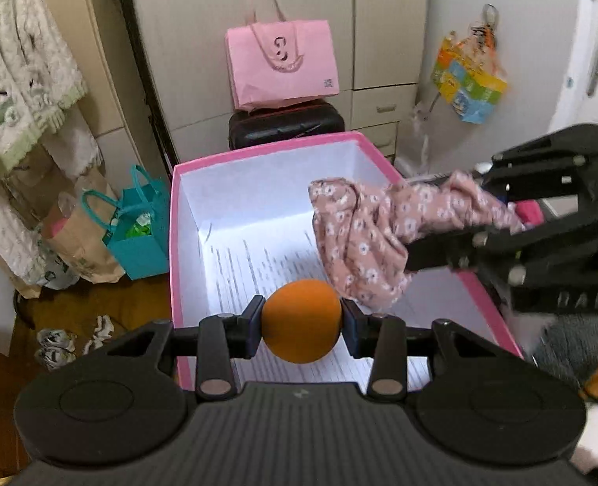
The depth of the pink paper bag near column 282, row 62 is 28.9 in.
The estimated depth of the teal bag near column 137, row 227 from the camera is 34.4 in.
Comparing the open pink box near column 176, row 243 with the orange soft ball near column 302, row 325, the object at greater depth is the open pink box.
The depth of the black suitcase near column 286, row 123 is 31.9 in.
As for the spot at pixel column 120, row 313 and the spot at pixel column 392, row 229, the farther away is the spot at pixel column 120, row 313.
In this image, the depth of the spot at pixel column 239, row 58 is roughly 27.6 in.
The spot at pixel column 209, row 135 is at a depth of 37.1 in.
The segment joining the black suitcase near column 286, row 123 and the pink paper bag near column 282, row 62 has a length of 7.4 in.
